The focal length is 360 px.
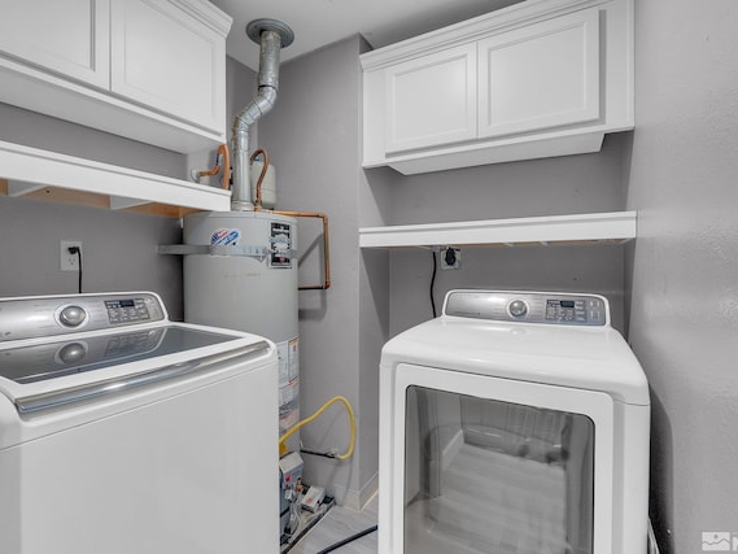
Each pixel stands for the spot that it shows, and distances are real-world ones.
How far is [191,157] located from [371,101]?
1085 mm

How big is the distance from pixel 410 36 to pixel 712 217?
6.67 ft

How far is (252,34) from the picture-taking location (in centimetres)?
205

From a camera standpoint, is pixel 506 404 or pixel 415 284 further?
pixel 415 284

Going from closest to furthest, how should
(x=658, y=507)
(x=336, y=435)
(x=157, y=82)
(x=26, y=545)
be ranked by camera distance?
1. (x=26, y=545)
2. (x=658, y=507)
3. (x=157, y=82)
4. (x=336, y=435)

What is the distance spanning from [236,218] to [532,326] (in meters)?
1.41

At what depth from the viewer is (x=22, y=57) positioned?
3.74 feet

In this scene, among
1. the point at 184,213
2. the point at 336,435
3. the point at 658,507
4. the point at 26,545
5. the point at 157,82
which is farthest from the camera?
the point at 336,435

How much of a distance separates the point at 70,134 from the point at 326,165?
1.22 meters

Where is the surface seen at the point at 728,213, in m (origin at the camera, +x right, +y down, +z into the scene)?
(0.60, -0.11, 0.61)

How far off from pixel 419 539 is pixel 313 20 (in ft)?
8.04

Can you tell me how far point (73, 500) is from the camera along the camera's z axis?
74cm

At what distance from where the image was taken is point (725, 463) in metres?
0.61

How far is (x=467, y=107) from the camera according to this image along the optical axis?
5.99 feet

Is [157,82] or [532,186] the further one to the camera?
[532,186]

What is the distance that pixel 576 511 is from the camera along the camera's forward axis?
99cm

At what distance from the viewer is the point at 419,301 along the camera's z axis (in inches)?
94.3

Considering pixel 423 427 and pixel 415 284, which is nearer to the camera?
pixel 423 427

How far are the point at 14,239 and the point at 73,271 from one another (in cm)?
23

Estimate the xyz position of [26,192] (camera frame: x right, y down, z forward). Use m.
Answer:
(-1.23, -0.30, 1.29)

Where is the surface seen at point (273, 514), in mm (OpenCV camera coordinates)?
(-331, 816, 1237)

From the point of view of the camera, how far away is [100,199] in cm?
149

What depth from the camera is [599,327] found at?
4.65 ft
